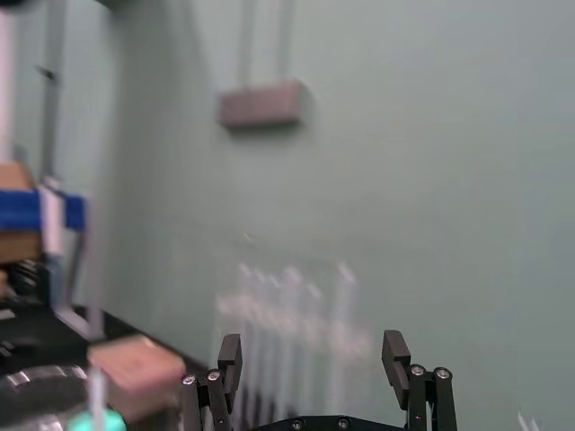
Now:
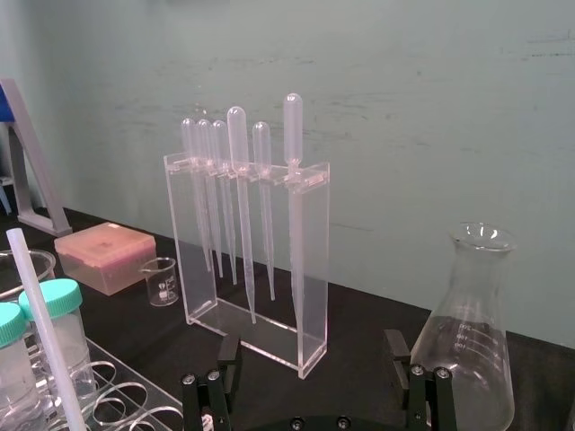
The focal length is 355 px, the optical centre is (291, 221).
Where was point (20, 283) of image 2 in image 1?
[62, 404]
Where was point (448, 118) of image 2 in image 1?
[479, 284]
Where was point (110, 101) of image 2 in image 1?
[165, 213]
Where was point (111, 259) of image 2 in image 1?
[141, 382]
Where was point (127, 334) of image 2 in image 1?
out of view
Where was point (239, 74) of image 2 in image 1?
[285, 212]
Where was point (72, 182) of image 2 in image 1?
[108, 278]
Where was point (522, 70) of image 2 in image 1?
[550, 253]
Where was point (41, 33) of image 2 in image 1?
[124, 152]
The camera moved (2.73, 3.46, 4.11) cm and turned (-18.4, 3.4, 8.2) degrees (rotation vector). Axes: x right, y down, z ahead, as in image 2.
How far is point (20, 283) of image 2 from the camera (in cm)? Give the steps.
In image 1: (62, 404)
Lens distortion: small
With the camera's turn undone = (62, 404) rotated by (18.4, -3.4, -8.2) degrees = (79, 309)
Parallax in x = 79 − 20 = 59 px
Pixels from centre = 79 − 291 = -212 px
Depth = (focal length × move right − pixels from centre × move ahead) ÷ parallax = (355 × 2.73 − (-212) × 4.11) ÷ 59 = (969.15 − (-871.32)) ÷ 59 = 1840.47 ÷ 59 = 31.2 cm
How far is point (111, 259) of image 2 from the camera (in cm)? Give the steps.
In image 1: (141, 382)
Lens distortion: small
With the camera's turn undone = (141, 382) rotated by (18.4, -3.4, -8.2) degrees = (146, 280)
Parallax in x = 146 − 111 = 35 px
Pixels from centre = 146 − 291 = -145 px
Depth = (focal length × move right − pixels from centre × move ahead) ÷ parallax = (355 × 2.73 − (-145) × 4.11) ÷ 35 = (969.15 − (-595.95)) ÷ 35 = 1565.1 ÷ 35 = 44.7 cm
